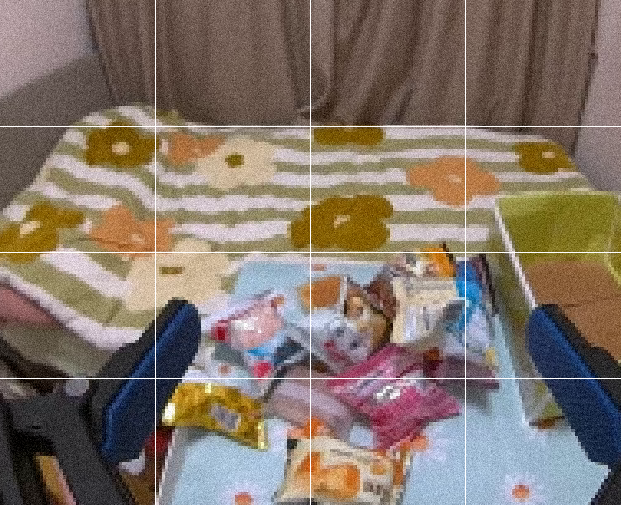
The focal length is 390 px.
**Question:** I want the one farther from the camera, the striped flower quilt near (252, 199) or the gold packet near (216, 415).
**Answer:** the striped flower quilt

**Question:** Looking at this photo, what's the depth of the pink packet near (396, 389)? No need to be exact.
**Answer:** 376 mm

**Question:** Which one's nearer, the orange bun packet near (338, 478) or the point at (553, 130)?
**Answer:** the orange bun packet near (338, 478)

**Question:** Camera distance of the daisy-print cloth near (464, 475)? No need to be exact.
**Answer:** 346 mm

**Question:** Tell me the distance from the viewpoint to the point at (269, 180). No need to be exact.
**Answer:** 1210 mm

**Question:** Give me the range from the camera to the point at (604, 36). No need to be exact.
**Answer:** 988 mm

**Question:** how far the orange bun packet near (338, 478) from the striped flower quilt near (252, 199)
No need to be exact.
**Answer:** 924 mm

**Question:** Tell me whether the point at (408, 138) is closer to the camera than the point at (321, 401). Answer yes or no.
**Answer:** no

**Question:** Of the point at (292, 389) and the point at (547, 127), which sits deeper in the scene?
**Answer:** the point at (547, 127)

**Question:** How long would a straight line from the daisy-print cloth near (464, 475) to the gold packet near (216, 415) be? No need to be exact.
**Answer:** 275 mm

